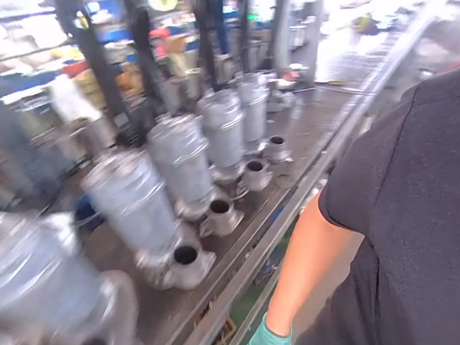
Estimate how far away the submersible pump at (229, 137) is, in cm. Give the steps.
Opposite edges: (209, 92), (248, 191)
Real size ~ 36.2 cm
Apparent size = sqrt((248 - 209)**2 + (191 - 92)**2) = 106 px
Focal length ~ 220 px
Distance from the camera = focal length * real size / apparent size = 220 * 36.2 / 106 = 75.1 cm
